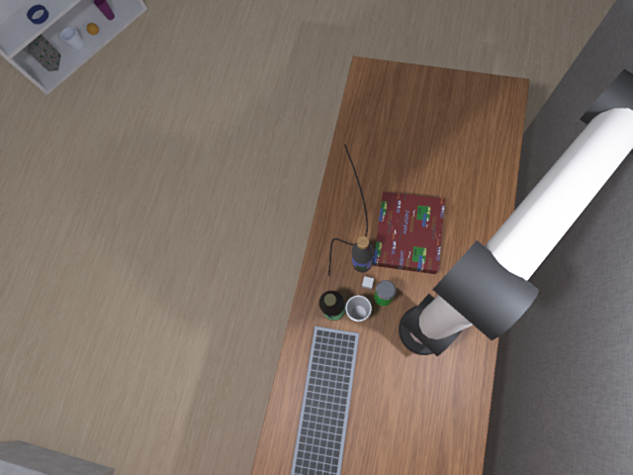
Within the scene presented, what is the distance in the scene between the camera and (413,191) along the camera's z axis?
138.5 centimetres

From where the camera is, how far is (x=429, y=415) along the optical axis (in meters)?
1.200

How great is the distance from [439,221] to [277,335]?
933 millimetres

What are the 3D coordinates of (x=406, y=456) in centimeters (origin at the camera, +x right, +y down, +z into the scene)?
(24.0, 58.1, 117.7)

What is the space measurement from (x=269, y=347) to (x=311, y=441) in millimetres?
732

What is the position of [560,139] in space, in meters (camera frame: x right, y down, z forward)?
(0.738, -0.298, 1.343)

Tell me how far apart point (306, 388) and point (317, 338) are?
13.8 cm

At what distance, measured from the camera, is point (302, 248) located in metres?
2.008

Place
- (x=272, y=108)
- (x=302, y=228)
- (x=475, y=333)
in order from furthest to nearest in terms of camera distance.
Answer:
1. (x=272, y=108)
2. (x=302, y=228)
3. (x=475, y=333)

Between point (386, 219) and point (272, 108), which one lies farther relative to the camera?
point (272, 108)

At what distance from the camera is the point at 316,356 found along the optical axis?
1.258m

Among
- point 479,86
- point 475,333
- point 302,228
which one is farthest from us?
point 302,228

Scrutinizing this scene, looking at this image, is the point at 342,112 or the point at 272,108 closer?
the point at 342,112

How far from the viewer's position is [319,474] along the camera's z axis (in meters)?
1.169

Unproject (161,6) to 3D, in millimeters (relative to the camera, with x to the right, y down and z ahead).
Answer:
(-867, -1294, 2486)

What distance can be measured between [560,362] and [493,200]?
51.2cm

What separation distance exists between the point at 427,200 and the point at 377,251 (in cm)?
21.9

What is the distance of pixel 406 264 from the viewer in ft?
4.177

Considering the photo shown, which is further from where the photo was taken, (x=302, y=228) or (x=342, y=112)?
(x=302, y=228)

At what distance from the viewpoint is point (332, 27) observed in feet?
7.665

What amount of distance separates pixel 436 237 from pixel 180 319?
122.6cm

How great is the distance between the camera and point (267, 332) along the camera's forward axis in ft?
6.290

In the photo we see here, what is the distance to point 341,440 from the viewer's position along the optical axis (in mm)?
1190
